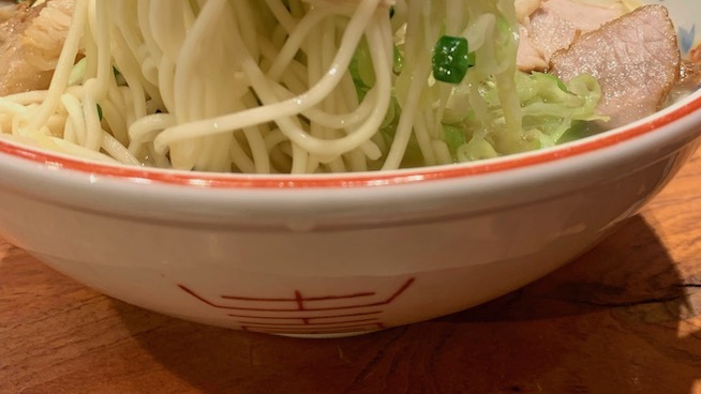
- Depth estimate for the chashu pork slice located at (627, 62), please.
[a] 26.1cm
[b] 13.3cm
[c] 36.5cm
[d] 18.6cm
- c
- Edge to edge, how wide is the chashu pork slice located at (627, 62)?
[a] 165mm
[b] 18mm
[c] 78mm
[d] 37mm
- d
